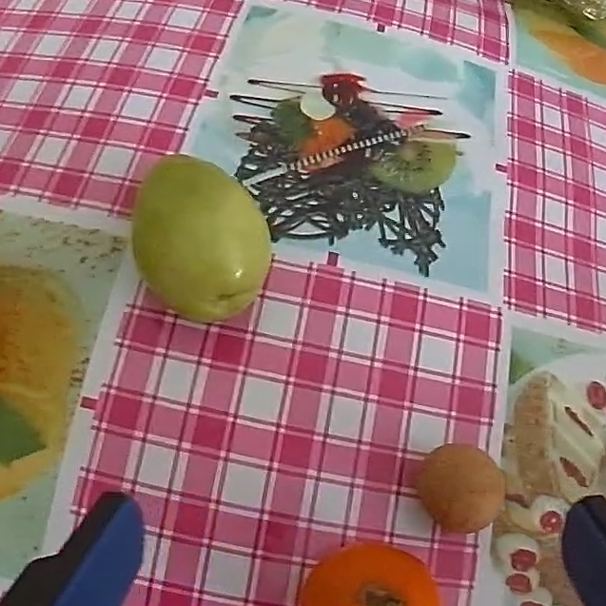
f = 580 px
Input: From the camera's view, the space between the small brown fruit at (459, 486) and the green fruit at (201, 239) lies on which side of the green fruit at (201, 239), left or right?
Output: right
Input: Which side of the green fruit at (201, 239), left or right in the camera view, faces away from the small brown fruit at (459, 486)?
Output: left
